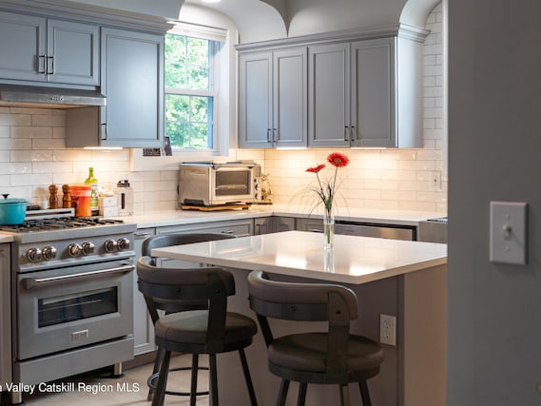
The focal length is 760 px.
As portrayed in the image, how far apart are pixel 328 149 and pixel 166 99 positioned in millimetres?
1385

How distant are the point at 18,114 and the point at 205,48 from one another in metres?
1.97

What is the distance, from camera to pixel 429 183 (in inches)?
231

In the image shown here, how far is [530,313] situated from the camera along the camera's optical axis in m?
1.50

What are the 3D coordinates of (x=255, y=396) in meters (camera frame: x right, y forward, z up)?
(-0.07, 3.48, -0.88)

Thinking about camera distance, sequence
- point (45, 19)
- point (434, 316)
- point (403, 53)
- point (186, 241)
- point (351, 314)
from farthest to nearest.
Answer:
point (403, 53) > point (45, 19) > point (186, 241) > point (434, 316) > point (351, 314)

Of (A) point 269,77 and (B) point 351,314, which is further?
(A) point 269,77

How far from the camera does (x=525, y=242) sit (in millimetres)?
1497

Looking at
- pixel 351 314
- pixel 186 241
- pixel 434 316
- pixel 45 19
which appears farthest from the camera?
pixel 45 19

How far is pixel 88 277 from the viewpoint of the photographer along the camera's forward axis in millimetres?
4553

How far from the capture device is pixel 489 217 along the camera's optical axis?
1550 millimetres

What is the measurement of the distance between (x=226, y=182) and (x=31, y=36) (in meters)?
1.95

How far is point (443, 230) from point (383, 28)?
5.28 feet

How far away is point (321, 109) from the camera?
5998mm

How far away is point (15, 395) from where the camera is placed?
4.28m

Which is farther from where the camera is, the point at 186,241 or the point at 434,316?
the point at 186,241

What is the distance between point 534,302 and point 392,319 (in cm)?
167

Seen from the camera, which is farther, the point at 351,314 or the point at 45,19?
the point at 45,19

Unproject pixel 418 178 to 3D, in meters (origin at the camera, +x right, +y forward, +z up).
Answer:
(1.15, 5.93, 0.19)

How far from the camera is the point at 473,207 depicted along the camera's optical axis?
1.57 m

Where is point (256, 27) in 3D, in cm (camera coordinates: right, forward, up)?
(-12, 638, 148)

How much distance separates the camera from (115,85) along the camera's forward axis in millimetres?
5147

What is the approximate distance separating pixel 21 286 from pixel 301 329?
1742mm
